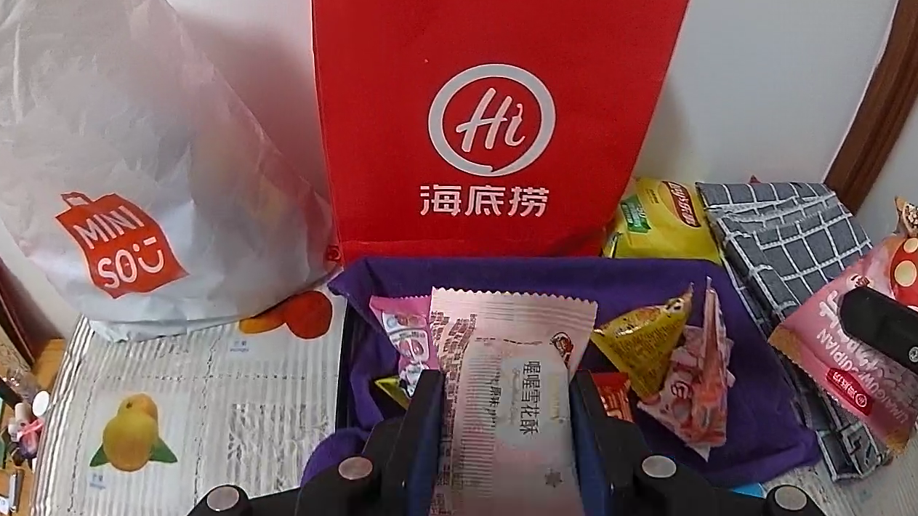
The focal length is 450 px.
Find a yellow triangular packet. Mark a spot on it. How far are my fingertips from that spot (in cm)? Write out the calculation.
Where the fingertips would meet: at (502, 386), depth ≈ 13.1 cm
Yellow triangular packet: at (646, 347), depth ≈ 31.3 cm
Ahead = object depth − fingertip depth = 31.3 − 13.1 = 18.2 cm
Right of the fingertips ≈ 10.5 cm
Down from the fingertips ≈ 2.3 cm
Straight-line distance = √(ahead² + right² + down²) = √(18.2² + 10.5² + 2.3²) = 21.1 cm
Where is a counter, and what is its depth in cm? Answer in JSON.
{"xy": [172, 367], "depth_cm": 27.4}
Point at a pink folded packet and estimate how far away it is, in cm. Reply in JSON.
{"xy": [695, 390], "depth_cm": 29.1}
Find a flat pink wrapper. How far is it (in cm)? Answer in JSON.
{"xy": [512, 396], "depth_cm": 10.9}
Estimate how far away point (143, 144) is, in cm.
17.6
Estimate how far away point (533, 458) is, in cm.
9.7
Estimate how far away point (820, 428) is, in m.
0.293
